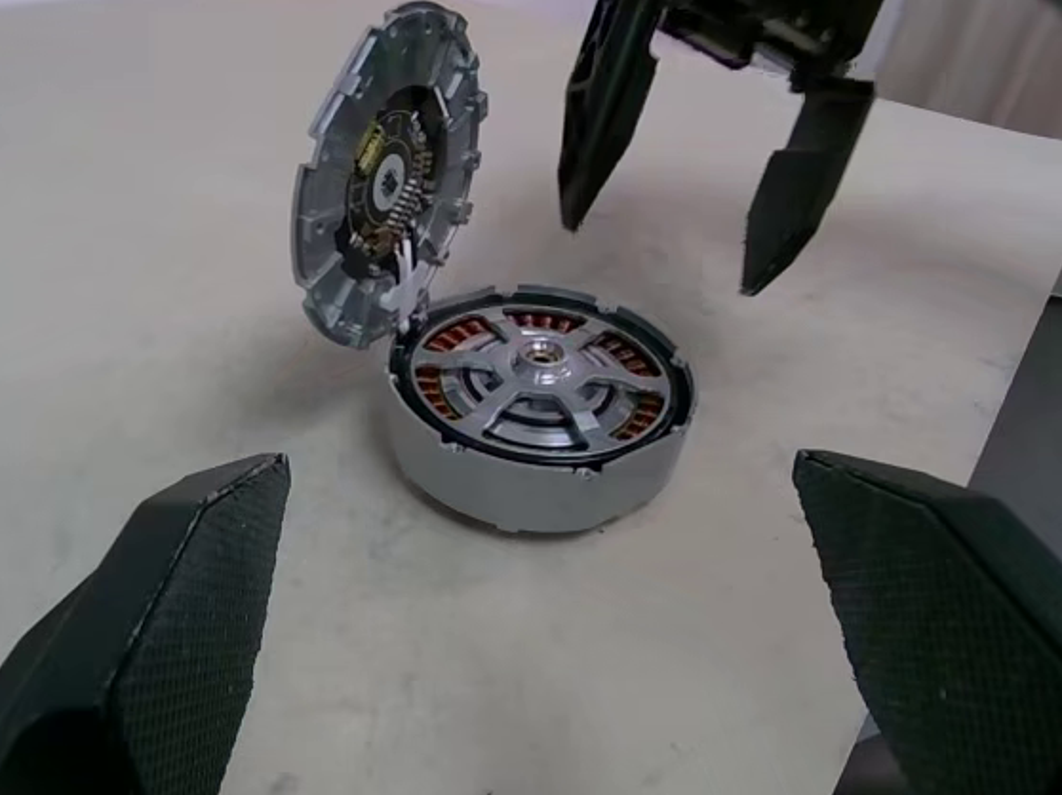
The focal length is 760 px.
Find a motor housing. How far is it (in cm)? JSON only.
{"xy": [497, 485], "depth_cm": 19.7}
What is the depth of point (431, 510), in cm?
21.1
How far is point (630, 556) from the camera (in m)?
0.200
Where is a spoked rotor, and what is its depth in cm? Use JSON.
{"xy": [545, 354], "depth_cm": 22.8}
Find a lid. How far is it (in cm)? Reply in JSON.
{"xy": [387, 168], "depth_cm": 19.9}
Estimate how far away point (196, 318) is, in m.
0.275
